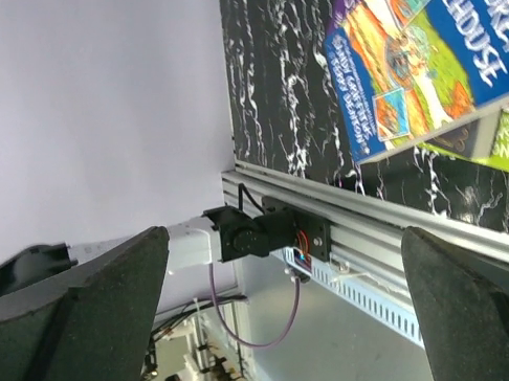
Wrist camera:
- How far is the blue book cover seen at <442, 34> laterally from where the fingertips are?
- right: 10.8 cm
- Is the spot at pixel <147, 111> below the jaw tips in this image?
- no
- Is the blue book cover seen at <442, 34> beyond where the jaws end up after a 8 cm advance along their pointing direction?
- yes
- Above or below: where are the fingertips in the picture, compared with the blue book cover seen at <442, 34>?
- below
